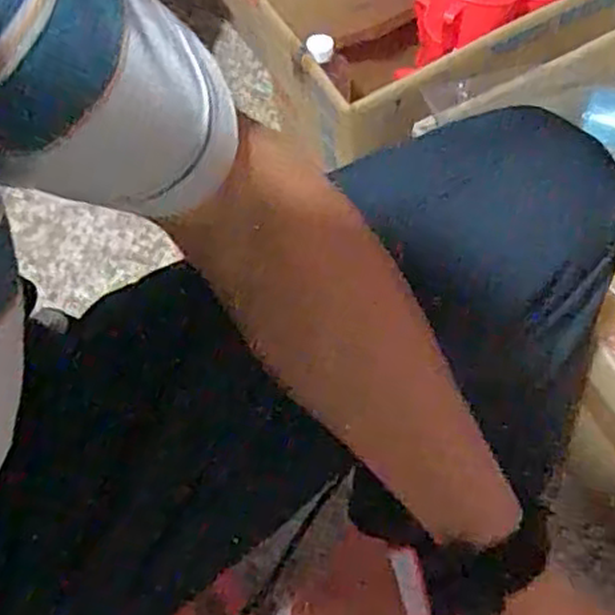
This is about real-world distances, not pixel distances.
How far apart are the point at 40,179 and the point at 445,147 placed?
8.66 inches

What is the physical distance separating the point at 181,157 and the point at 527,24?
1.954 feet

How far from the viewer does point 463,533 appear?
0.370m

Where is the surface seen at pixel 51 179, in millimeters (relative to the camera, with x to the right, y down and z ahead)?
(-94, -49, 290)

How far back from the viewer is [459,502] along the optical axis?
0.365m

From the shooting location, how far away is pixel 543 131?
0.412 metres

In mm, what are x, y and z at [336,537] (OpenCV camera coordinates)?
(28, 189, 676)

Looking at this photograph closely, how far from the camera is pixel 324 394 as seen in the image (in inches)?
14.75

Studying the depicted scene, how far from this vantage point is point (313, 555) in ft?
2.232

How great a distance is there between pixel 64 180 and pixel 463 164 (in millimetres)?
217

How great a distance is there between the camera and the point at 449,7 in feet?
2.462

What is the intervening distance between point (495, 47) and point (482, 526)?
54.8 centimetres

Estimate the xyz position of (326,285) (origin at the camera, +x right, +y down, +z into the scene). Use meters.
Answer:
(0.010, -0.011, 0.346)

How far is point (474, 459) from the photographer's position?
0.362m

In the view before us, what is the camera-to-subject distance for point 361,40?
35.41 inches

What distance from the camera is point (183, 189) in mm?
302

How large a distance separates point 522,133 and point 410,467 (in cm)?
19.1
